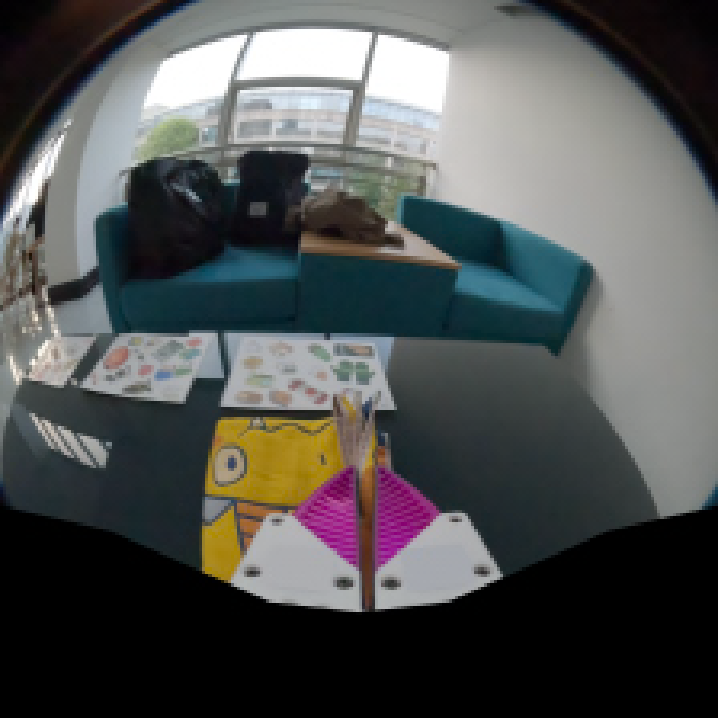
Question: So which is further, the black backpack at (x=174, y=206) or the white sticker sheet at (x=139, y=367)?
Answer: the black backpack

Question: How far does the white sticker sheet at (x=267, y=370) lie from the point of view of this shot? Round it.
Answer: 36 centimetres

